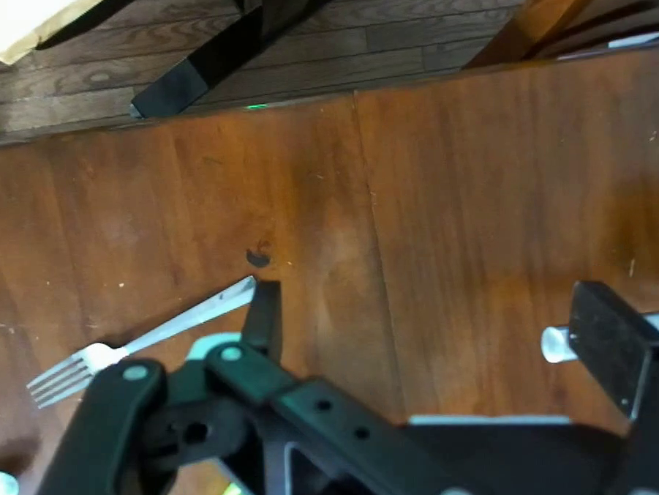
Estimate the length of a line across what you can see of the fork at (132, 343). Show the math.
Actual size ≈ 19.7 cm
Edge pixels: (31, 396), (256, 279)
Size in the image = √((256 − 31)² + (396 − 279)²) = 254 px
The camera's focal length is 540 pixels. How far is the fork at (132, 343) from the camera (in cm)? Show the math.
Distance from the camera = focal length × actual size / size in the image = 540 × 19.7 / 254 = 41.9 cm
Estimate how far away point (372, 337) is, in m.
0.447
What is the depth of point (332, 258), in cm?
43.5
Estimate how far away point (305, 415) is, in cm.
8.8
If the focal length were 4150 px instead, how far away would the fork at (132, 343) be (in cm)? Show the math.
Distance from the camera = focal length × actual size / size in the image = 4150 × 19.7 / 254 = 321.9 cm
